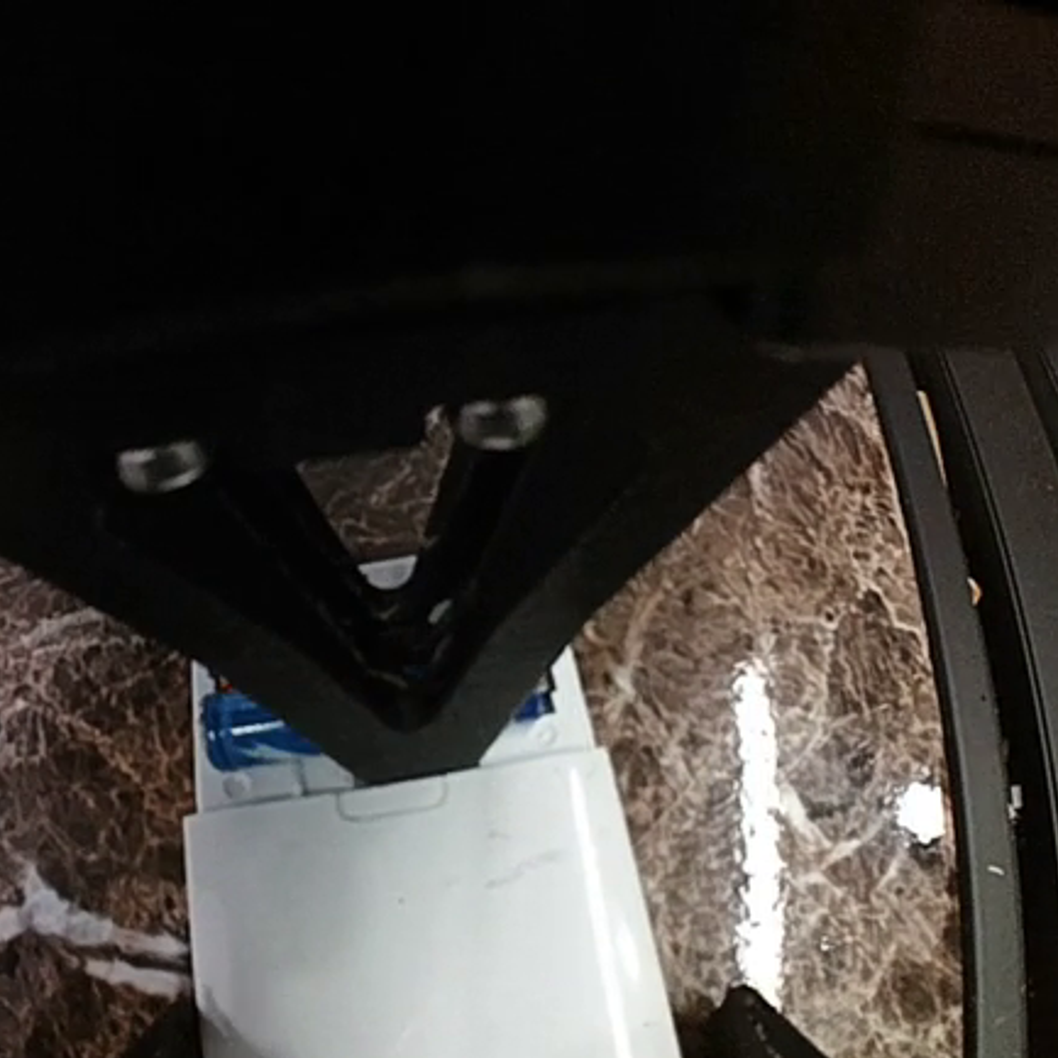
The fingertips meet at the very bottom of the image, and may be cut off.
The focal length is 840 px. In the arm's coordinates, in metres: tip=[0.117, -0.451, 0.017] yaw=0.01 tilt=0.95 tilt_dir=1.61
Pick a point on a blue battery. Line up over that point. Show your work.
Blue battery: at (248, 734)
Spot straight below the gripper: (465, 1033)
Error right in the picture ≈ -0.026 m
Error up in the picture ≈ 0.036 m
Picture right, in the arm's axes = (cos(yaw), sin(yaw)) = (cos(0.01), sin(0.01)) = (1.000, 0.010)
Picture up, in the arm's axes = (-sin(yaw), cos(yaw)) = (-0.010, 1.000)
Move = error right · picture right + error up · picture up = -0.026 · (1.000, 0.010) + 0.036 · (-0.010, 1.000) = (-0.026, 0.036) m
Target = tip + move = (0.117, -0.451) + (-0.026, 0.036) = (0.091, -0.415) m
Length of the move = √((-0.026)² + 0.036²) = 0.044 m
Lined up already (within 0.02 m)? 0.044 ≥ 0.02, so no
